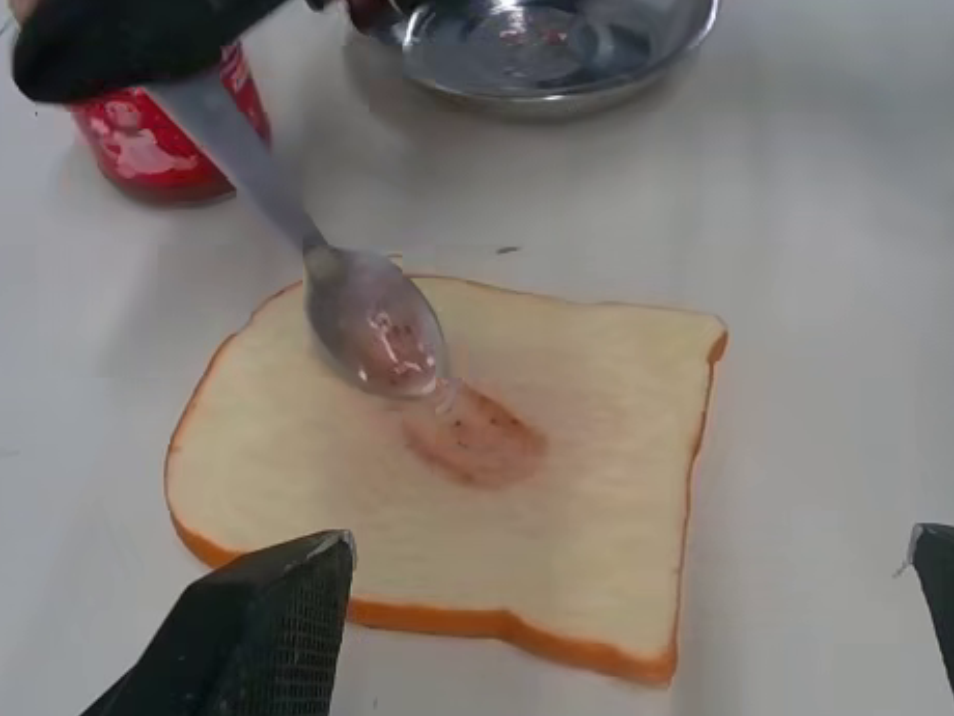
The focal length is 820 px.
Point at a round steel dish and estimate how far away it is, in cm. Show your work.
Location: (511, 46)
Edge pixels: (401, 48), (693, 48)
Size in the image = 693 - 401 = 292 px
Real size: about 11.1 cm
Distance from the camera = focal length * real size / size in the image = 820 * 11.1 / 292 = 31.2 cm
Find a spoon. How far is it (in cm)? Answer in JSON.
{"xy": [372, 320], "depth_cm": 20.4}
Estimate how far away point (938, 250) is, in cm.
26.6
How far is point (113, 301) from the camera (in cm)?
25.0
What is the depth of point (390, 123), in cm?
29.8
